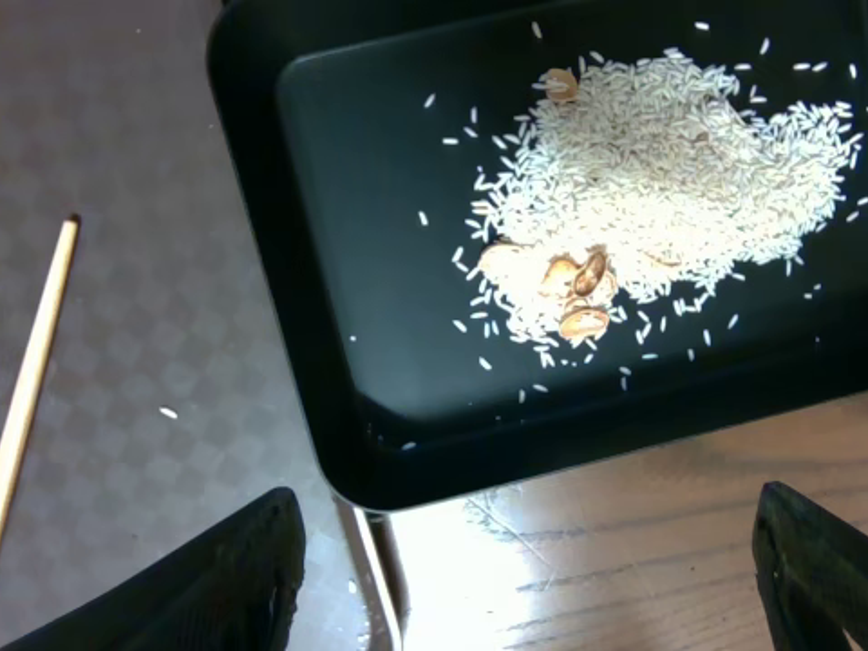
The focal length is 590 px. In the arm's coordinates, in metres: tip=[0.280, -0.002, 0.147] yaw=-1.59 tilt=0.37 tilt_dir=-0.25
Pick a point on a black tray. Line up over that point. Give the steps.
Black tray: pixel (328, 69)
Going straight down, the gripper lands at: (486, 380)
Error right in the image ≈ -0.063 m
Error up in the image ≈ 0.126 m
Image right, in the arm's axes = (cos(yaw), sin(yaw)) = (cos(-1.59), sin(-1.59)) = (-0.019, -1.000)
Image up, in the arm's axes = (-sin(yaw), cos(yaw)) = (1.000, -0.019)
Move = error right · image right + error up · image up = -0.063 · (-0.019, -1.000) + 0.126 · (1.000, -0.019) = (0.127, 0.061) m
New position = tip + move = (0.280, -0.002) + (0.127, 0.061) = (0.407, 0.059) m
Length of the move = √(0.127² + 0.061²) = 0.141 m
Lined up already (within 0.02 m)? 0.141 ≥ 0.02, so no
